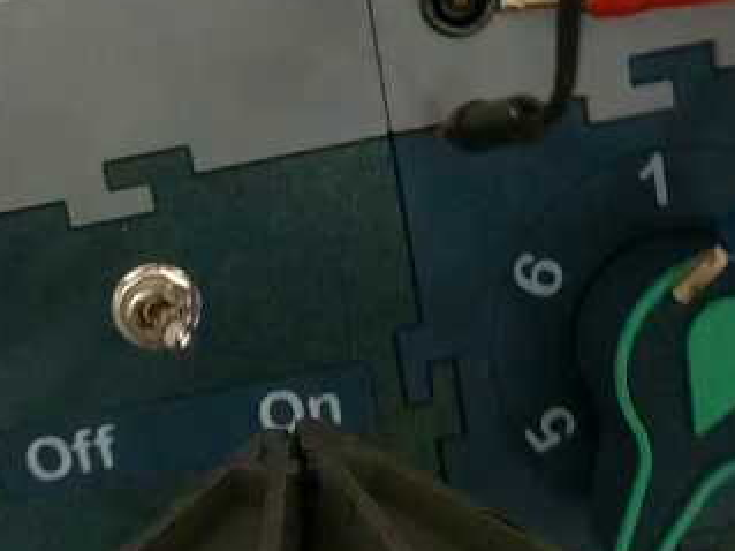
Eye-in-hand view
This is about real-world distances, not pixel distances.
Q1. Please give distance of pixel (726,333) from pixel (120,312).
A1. approximately 4.4in

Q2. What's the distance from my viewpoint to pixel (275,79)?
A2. approximately 7.3in

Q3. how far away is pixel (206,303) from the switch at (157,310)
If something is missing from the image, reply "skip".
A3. approximately 0.4in

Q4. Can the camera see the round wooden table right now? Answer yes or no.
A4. no

